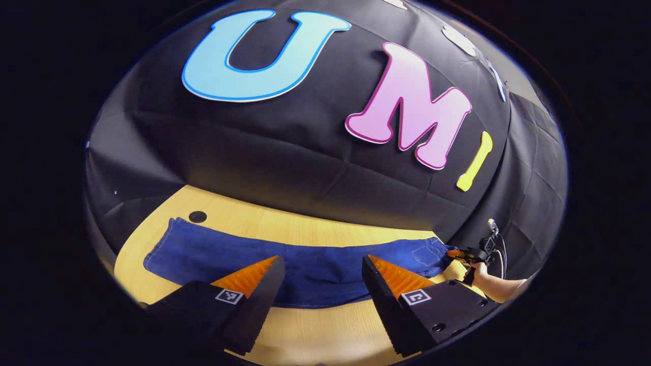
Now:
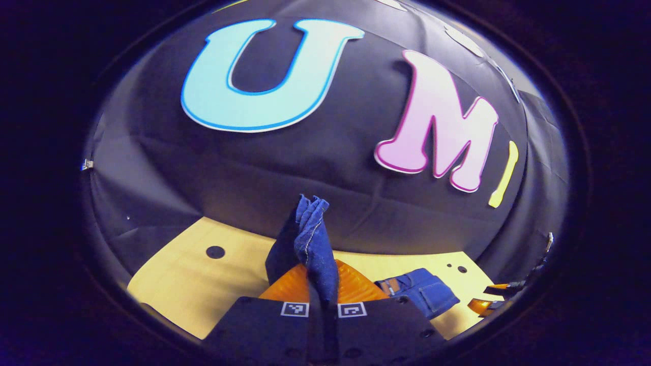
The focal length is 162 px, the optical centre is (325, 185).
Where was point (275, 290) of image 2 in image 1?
on the gripper
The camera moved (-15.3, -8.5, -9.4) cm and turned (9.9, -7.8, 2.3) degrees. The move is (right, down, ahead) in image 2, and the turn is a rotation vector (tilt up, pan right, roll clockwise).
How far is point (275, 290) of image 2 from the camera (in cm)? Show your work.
Same point in image 1: it moves with the camera, so can't triangulate
Depth ≈ 8.1 cm
